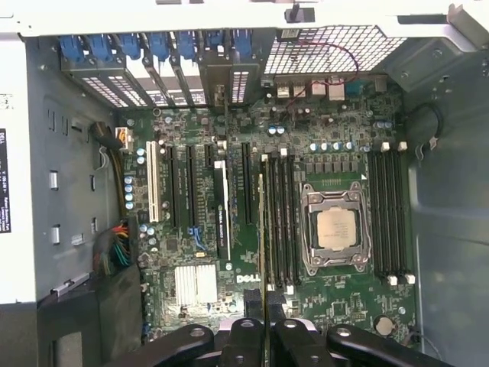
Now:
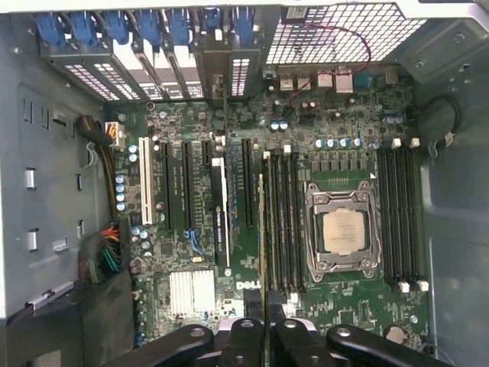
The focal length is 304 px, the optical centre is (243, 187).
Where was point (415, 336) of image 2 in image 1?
[403, 326]
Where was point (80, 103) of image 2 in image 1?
[94, 110]
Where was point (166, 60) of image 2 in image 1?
[173, 72]
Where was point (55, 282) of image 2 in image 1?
[74, 273]
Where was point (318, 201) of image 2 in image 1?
[313, 200]
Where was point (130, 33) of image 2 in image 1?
[141, 49]
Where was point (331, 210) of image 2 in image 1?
[325, 209]
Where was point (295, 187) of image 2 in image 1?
[291, 188]
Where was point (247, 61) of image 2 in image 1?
[246, 73]
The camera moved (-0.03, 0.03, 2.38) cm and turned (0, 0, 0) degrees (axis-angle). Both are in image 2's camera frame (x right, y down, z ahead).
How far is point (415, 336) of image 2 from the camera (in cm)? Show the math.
Match in image 1: (403, 326)
Lens distortion: small
With the camera's turn undone = (403, 326) rotated by (0, 0, 0) degrees = (403, 326)
Parallax in x = 403 - 415 = -12 px
Pixels from centre = 403 - 243 = 160 px
Depth = (focal length * move right - pixels from centre * move ahead) / parallax = (304 * (-0.03) - 160 * 2.38) / (-12) = (-9.12 - 380.8) / (-12) = -389.92 / (-12) = 32.5 cm
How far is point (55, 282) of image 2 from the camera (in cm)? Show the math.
Match in image 1: (74, 273)
Lens distortion: small
With the camera's turn undone = (74, 273) rotated by (0, 0, 0) degrees = (74, 273)
Parallax in x = 74 - 55 = 19 px
Pixels from centre = 74 - 243 = -169 px
Depth = (focal length * move right - pixels from centre * move ahead) / parallax = (304 * (-0.03) - (-169) * 2.38) / 19 = (-9.12 - (-402.22)) / 19 = 393.1 / 19 = 20.7 cm
